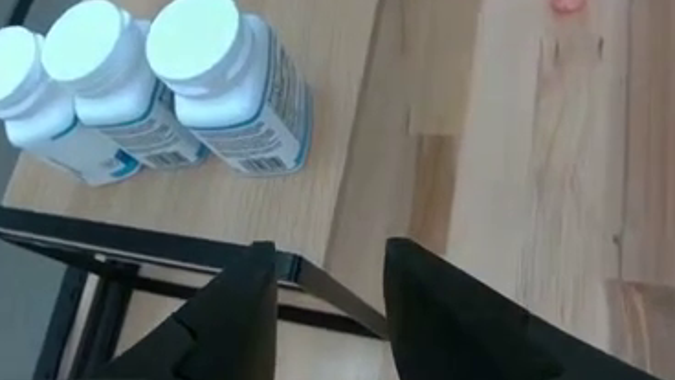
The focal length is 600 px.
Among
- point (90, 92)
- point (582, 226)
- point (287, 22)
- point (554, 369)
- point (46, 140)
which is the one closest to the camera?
point (554, 369)

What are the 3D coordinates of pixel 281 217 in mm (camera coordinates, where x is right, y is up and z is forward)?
(-26, -12, 268)

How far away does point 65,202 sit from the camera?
0.995 feet

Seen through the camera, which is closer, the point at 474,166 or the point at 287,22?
the point at 287,22

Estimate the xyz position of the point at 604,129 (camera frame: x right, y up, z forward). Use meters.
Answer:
(0.167, 0.039, 0.394)

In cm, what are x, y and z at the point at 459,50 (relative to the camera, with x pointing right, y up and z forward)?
(8.8, 10.2, 44.2)

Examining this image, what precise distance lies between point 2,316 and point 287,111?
4.675ft

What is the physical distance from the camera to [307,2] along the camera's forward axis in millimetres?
307

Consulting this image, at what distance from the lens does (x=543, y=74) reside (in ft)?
1.37

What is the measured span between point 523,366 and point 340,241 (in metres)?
0.35

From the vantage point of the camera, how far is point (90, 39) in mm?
224

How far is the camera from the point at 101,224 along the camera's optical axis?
255mm

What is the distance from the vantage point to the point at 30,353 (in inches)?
52.48

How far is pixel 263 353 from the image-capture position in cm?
8.3

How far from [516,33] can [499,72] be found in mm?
33

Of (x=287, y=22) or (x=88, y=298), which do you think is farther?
(x=88, y=298)

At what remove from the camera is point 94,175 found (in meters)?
0.29

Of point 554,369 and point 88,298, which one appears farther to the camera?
point 88,298

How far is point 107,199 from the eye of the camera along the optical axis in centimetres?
29.7

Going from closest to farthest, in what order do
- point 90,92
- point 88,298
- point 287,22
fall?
point 90,92, point 287,22, point 88,298

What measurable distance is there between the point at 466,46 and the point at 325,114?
0.656ft

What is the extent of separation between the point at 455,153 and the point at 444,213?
0.04m

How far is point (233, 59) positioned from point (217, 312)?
151 mm
